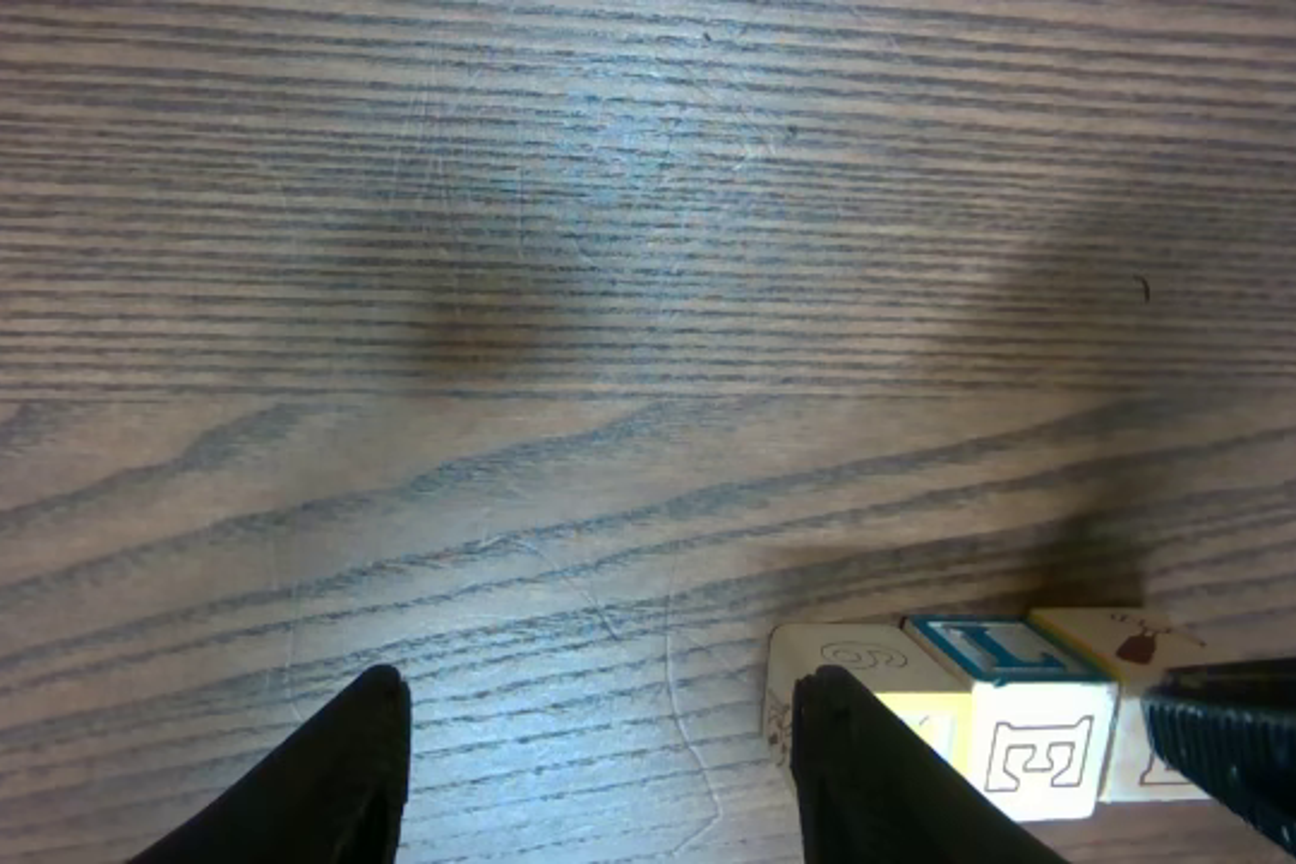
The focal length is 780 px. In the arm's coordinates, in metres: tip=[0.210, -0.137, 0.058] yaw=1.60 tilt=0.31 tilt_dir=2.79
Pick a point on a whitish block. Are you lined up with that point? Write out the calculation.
Whitish block: pixel (1129, 639)
Going straight down, the gripper lands at: (552, 539)
Offset right in the picture ≈ 0.119 m
Offset up in the picture ≈ -0.019 m
Picture right, in the arm's axes = (cos(yaw), sin(yaw)) = (cos(1.60), sin(1.60)) = (-0.029, 1.000)
Picture up, in the arm's axes = (-sin(yaw), cos(yaw)) = (-1.000, -0.029)
Move = offset right × picture right + offset up × picture up = 0.119 × (-0.029, 1.000) + (-0.019) × (-1.000, -0.029) = (0.016, 0.120) m
Goal = tip + move = (0.210, -0.137) + (0.016, 0.120) = (0.226, -0.017) m
Distance to move = √(0.016² + 0.120²) = 0.121 m
Lined up (within 0.02 m)? 0.121 ≥ 0.02, so no
